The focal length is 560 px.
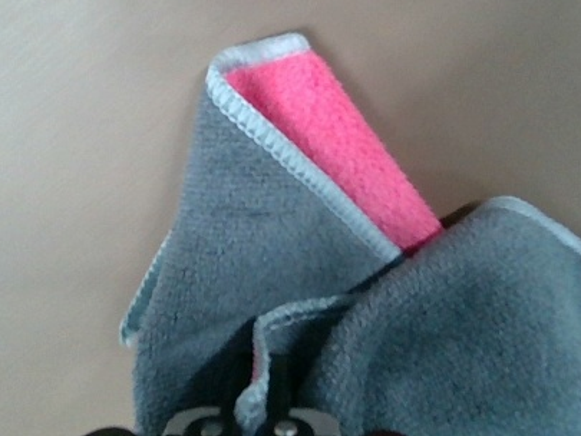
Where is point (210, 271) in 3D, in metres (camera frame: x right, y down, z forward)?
(-0.021, 0.014, 0.146)

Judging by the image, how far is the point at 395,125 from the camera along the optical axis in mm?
159

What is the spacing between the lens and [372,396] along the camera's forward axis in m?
0.150

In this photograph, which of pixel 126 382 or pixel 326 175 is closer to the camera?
pixel 326 175

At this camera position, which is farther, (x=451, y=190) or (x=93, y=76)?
(x=451, y=190)

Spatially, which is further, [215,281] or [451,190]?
[451,190]

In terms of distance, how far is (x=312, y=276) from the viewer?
0.154 m

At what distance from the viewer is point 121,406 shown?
193 mm

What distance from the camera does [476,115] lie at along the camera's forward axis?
0.524 ft

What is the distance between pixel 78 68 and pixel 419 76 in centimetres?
9.3

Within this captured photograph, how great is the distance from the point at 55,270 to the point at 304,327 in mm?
79

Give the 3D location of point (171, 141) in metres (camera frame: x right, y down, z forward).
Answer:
(-0.034, -0.022, 0.157)

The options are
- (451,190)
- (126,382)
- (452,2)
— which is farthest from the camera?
(126,382)

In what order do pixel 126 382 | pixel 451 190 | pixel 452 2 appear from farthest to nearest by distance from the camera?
1. pixel 126 382
2. pixel 451 190
3. pixel 452 2

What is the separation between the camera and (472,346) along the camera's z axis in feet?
0.510

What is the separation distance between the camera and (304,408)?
0.140 m

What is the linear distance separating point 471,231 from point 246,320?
68 millimetres

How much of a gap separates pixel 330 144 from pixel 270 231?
29mm

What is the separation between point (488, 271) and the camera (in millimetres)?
156

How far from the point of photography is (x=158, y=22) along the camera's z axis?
0.144 m

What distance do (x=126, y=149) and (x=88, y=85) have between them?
0.020 metres

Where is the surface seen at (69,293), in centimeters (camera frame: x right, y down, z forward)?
(-6.8, 2.3, 17.4)

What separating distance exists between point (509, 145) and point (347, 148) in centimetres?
5.1
